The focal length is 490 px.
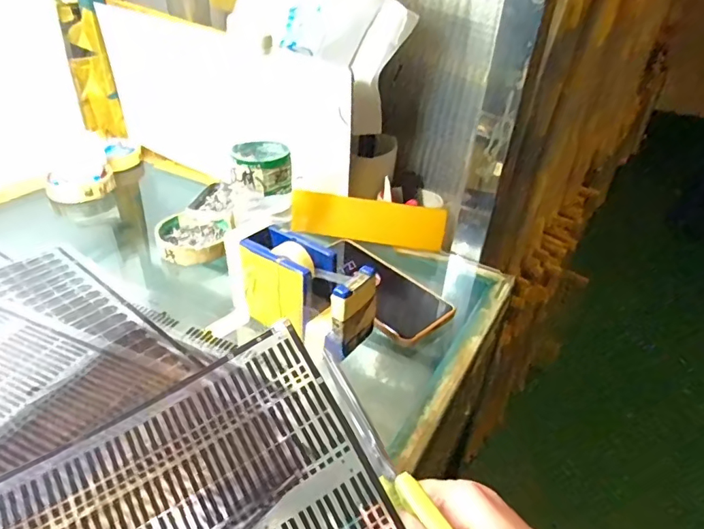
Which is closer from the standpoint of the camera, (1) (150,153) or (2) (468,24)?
(2) (468,24)

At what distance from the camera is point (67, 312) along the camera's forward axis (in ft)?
1.486

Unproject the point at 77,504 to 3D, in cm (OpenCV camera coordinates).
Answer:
(-18.8, 16.3, 33.2)

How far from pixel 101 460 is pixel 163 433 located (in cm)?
4.3

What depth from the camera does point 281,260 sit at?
401 mm

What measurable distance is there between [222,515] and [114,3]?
688mm

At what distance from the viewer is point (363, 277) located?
1.278 ft

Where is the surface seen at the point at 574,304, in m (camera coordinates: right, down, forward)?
(0.610, 0.109, 1.335)

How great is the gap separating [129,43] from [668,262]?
1.569 metres

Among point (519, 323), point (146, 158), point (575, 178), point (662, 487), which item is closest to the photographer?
point (146, 158)

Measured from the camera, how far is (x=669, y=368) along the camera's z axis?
1.495 metres

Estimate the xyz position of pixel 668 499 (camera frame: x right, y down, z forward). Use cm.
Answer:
(81.9, 60.6, 125.6)

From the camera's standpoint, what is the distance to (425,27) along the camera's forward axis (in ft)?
1.908

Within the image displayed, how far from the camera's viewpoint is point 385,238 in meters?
0.585

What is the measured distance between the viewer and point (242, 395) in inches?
14.35

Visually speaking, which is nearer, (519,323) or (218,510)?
(218,510)

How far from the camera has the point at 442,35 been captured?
56.8 centimetres

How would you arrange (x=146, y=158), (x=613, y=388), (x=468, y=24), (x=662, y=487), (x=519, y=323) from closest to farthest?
(x=468, y=24) → (x=146, y=158) → (x=519, y=323) → (x=662, y=487) → (x=613, y=388)

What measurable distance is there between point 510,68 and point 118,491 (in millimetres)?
477

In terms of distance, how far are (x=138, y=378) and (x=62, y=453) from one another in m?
0.072

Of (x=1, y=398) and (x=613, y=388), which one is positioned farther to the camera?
(x=613, y=388)

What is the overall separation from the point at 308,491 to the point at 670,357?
153.0cm

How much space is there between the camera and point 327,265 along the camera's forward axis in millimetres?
414
